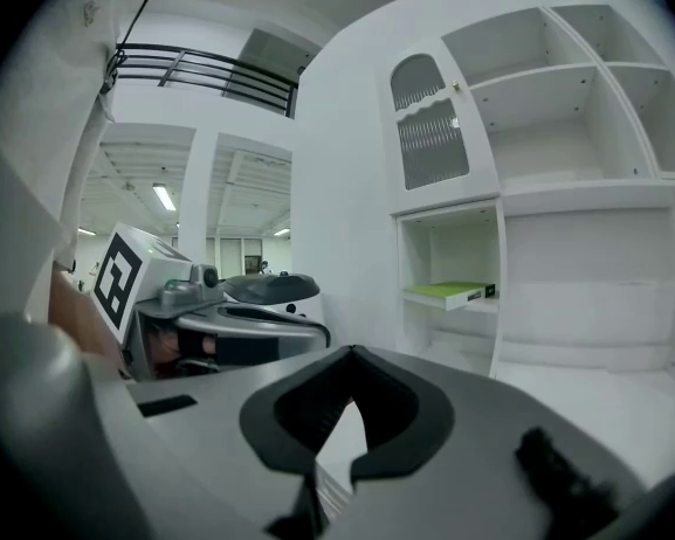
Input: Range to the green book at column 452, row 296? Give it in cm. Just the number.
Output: 34.1
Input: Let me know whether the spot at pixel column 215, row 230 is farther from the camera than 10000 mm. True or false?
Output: false
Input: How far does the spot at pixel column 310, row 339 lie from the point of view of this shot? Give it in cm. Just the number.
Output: 11.3
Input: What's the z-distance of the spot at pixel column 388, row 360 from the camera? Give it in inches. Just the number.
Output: 3.4
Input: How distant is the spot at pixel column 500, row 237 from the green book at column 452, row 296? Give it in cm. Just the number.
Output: 16.9
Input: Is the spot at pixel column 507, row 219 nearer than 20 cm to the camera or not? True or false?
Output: false
